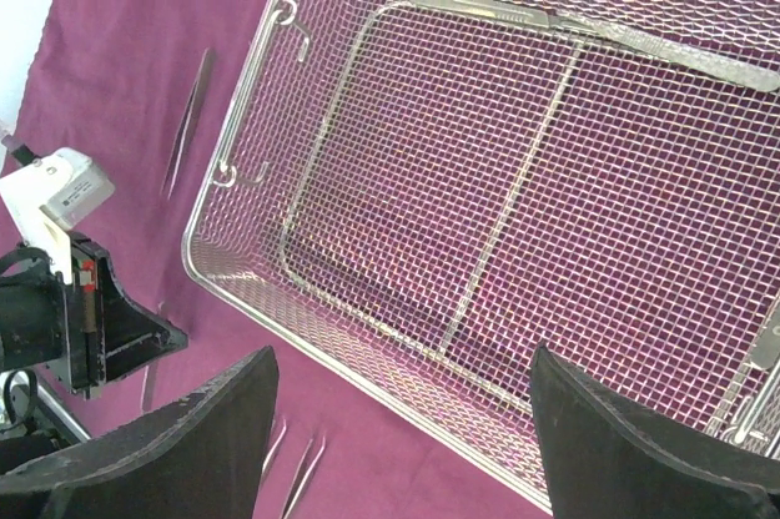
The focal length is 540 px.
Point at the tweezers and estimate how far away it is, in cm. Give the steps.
Pixel: (187, 125)
Edge pixels: (166, 191), (213, 49)
Apparent size = √((213 - 166)² + (191 - 49)²) = 150 px
Actual size ≈ 12.8 cm
Distance = focal length × actual size / apparent size = 540 × 12.8 / 150 = 46.1 cm
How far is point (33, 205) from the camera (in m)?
0.30
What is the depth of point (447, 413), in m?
0.30
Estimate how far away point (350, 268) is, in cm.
37.9
